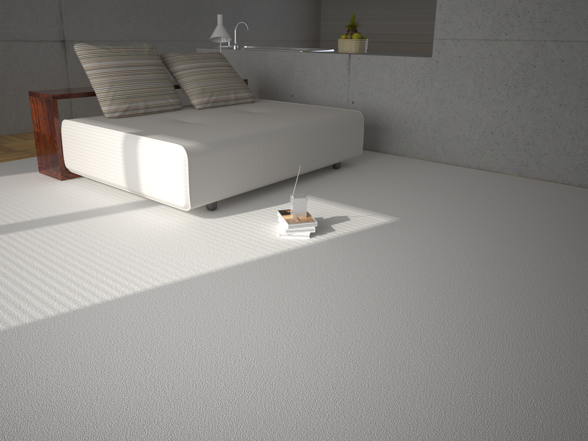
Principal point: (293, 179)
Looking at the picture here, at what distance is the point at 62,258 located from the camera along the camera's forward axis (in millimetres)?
2809

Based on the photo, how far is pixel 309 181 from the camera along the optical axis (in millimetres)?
4353

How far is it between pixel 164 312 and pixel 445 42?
3.73 meters

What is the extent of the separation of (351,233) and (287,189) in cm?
102

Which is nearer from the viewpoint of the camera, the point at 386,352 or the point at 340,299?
the point at 386,352

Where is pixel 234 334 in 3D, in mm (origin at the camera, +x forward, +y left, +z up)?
(2117, 248, -645)

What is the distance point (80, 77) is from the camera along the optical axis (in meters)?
6.70

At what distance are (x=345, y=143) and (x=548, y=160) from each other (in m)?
1.76

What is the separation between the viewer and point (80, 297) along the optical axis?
2.40 metres

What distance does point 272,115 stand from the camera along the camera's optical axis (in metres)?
4.50

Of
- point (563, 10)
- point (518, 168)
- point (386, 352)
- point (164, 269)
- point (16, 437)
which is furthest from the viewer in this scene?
point (518, 168)

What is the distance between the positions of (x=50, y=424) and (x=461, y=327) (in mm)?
1613

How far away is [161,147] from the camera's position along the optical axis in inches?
131

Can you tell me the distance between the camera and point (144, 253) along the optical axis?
288 cm

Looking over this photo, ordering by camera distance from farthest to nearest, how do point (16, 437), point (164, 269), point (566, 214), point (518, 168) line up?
point (518, 168)
point (566, 214)
point (164, 269)
point (16, 437)

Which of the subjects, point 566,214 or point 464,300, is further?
point 566,214

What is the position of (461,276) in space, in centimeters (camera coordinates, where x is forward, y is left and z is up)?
(266, -88, -51)

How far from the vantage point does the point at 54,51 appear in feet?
20.9

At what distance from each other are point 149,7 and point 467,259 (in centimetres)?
613

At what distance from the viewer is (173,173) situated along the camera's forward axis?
3297mm

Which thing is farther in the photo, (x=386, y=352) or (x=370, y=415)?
(x=386, y=352)

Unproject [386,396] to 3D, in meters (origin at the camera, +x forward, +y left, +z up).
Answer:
(1.77, -0.32, -0.75)

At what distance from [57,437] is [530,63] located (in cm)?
432
